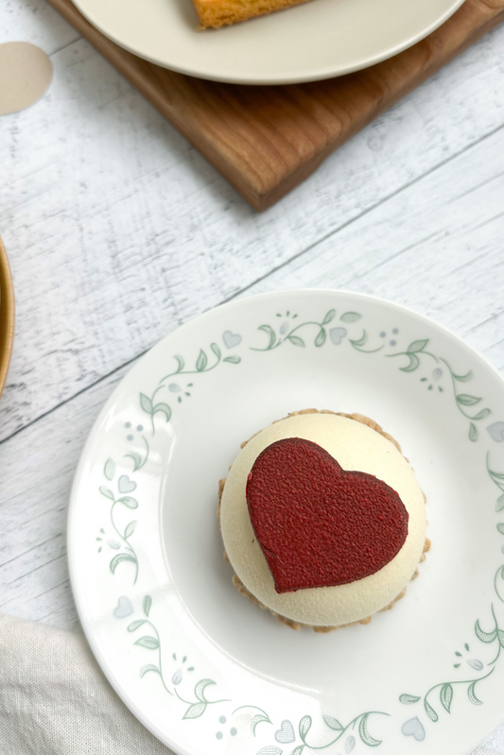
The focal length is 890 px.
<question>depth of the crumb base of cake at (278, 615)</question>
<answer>32.4 cm</answer>
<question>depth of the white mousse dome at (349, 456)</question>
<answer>30.7 cm</answer>
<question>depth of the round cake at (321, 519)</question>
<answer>29.5 cm</answer>
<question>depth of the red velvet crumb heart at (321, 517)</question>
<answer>29.5 cm</answer>
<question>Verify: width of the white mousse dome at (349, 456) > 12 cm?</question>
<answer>no</answer>
